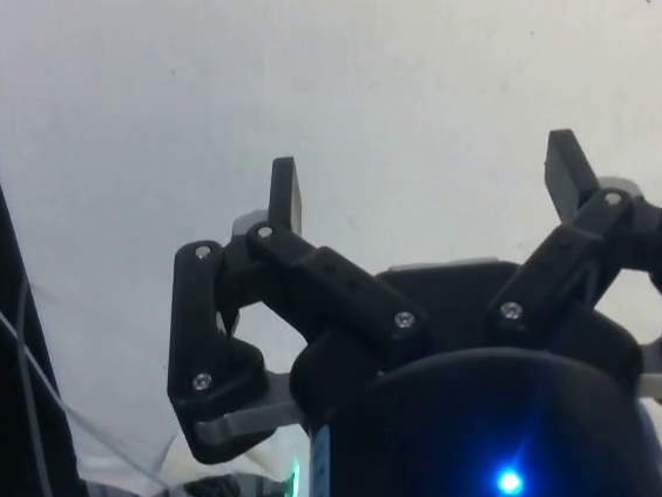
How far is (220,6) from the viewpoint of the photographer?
0.512 m

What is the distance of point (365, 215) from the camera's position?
622 mm

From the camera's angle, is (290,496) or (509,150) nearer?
(509,150)

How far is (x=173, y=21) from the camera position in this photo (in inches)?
20.50

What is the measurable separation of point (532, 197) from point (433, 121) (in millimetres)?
113

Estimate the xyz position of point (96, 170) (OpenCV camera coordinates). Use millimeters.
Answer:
(-198, -65, 606)

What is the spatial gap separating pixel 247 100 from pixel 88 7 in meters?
0.129

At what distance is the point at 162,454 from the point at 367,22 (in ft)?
1.892

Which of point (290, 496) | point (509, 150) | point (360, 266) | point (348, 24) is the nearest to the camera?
point (348, 24)

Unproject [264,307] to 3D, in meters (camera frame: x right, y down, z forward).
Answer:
(-0.065, 0.058, 0.698)

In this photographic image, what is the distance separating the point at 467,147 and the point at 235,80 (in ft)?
0.625

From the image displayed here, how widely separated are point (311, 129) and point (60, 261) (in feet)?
0.922

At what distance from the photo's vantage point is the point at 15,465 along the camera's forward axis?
3.583 feet

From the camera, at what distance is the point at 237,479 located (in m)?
0.889

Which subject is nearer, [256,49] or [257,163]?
[256,49]

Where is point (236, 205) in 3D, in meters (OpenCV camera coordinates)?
(-0.083, -0.038, 0.623)

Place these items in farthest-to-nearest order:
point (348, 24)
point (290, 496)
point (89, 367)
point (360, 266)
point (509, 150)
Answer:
point (290, 496), point (89, 367), point (360, 266), point (509, 150), point (348, 24)

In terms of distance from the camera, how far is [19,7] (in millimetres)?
520

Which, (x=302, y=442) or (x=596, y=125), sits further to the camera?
(x=302, y=442)

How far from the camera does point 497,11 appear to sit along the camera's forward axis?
504 millimetres

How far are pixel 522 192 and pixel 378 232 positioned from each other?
12.7 cm

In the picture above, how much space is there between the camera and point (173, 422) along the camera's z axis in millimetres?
822

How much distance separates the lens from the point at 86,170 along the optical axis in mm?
607
